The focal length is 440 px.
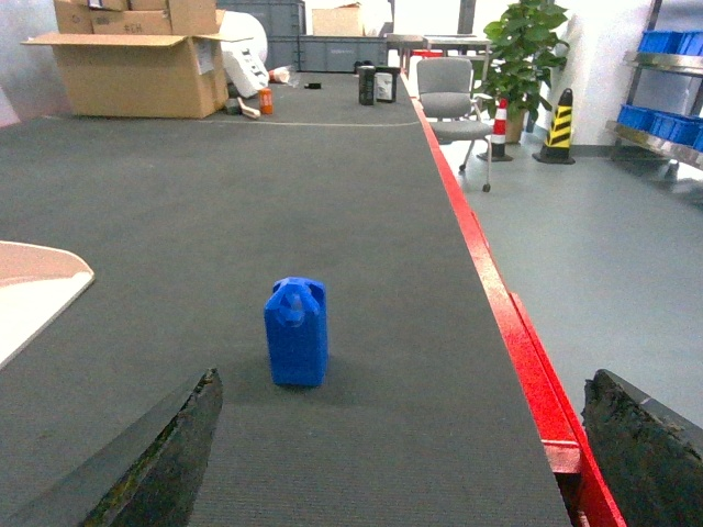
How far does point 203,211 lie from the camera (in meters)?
0.783

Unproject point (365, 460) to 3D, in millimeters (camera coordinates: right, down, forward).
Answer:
(6, 142, 333)

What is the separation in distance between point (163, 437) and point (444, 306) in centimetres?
46.6

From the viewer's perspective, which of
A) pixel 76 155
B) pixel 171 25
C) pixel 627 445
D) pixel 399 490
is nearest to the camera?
pixel 627 445

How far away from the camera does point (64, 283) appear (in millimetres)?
553

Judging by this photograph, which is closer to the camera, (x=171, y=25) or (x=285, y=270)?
(x=285, y=270)

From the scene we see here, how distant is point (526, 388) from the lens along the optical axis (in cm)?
40.4

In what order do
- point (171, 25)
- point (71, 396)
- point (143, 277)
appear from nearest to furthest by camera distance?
1. point (71, 396)
2. point (143, 277)
3. point (171, 25)

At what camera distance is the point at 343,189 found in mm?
893

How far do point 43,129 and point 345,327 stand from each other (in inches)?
54.37

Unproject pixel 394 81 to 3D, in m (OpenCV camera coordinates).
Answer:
(0.152, -0.782, 1.783)

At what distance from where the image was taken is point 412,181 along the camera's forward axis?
36.98 inches

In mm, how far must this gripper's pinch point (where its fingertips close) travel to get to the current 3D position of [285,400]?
306

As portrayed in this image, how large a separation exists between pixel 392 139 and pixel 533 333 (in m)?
0.894

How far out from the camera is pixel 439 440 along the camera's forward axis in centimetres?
34.8

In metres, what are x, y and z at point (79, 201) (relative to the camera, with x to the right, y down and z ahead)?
(-0.517, -0.135, 0.817)

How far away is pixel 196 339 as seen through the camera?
0.461 meters

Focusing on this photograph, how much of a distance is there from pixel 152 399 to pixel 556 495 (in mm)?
333

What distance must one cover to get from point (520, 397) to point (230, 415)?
25.2cm

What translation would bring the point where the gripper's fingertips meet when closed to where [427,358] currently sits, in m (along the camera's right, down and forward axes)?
(0.061, 0.061, 0.335)

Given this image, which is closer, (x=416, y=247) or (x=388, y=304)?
(x=388, y=304)

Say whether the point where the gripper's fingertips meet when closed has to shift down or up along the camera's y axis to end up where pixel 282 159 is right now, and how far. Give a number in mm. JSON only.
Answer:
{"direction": "up", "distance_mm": 300}

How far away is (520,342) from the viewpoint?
0.464m

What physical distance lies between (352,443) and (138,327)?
0.913 ft

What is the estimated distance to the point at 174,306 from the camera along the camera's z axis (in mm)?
517

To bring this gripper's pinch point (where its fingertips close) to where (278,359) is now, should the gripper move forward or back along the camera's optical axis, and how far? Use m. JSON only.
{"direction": "forward", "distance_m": 0.284}

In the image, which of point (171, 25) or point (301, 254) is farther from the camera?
point (171, 25)
